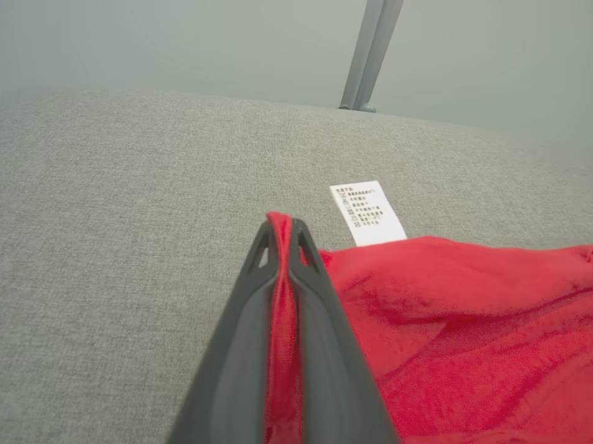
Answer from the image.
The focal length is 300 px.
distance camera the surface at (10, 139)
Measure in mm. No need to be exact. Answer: 233
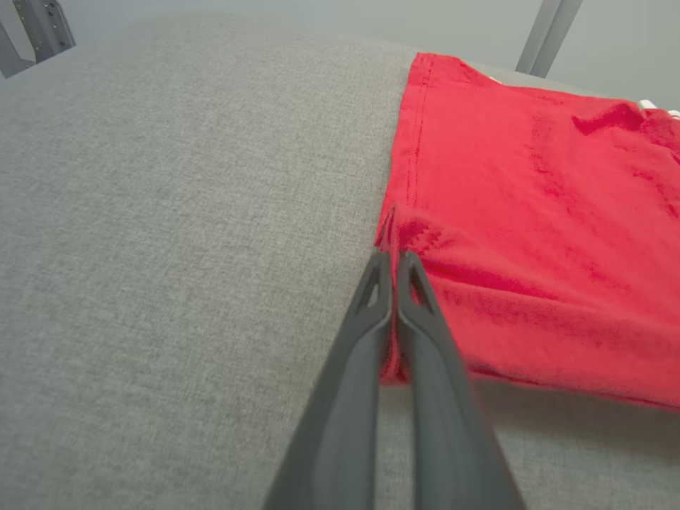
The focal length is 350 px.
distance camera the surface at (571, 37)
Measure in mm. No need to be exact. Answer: 581
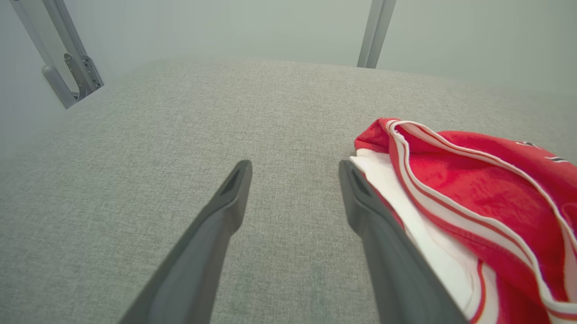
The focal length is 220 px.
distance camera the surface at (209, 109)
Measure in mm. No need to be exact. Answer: 274
